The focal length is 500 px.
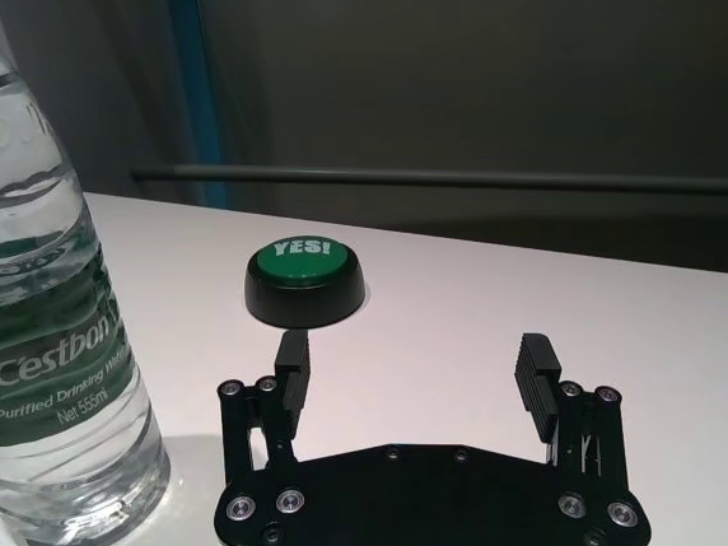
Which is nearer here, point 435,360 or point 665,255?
point 435,360

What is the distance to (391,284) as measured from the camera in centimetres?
39.9

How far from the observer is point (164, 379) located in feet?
1.013

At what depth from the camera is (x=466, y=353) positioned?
323 mm

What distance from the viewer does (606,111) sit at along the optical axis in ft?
2.610

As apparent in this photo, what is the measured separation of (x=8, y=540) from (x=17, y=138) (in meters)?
0.180

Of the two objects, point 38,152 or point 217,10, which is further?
point 217,10

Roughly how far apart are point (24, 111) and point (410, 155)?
792mm

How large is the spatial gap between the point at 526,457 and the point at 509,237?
2.377 feet

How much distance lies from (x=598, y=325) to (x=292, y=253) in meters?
0.221

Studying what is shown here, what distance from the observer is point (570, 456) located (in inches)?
4.88

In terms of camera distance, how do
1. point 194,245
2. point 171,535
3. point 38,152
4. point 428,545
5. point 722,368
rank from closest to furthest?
1. point 428,545
2. point 38,152
3. point 171,535
4. point 722,368
5. point 194,245

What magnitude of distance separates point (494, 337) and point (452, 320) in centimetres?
3.3

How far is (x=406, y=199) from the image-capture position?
3.074 feet

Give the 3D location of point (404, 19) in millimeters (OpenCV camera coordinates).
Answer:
(63, -397, 789)

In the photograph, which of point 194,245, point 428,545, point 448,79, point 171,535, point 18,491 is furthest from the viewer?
point 448,79

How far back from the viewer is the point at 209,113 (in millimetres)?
943

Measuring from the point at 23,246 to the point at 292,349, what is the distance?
8.5 cm

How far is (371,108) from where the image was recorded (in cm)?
87.3

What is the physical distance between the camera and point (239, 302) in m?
0.382

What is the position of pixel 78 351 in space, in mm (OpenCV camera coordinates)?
(-97, 27, 172)

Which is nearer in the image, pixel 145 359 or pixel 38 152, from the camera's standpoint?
pixel 38 152

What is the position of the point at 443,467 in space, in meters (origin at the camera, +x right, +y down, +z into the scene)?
(0.018, 0.044, 0.112)
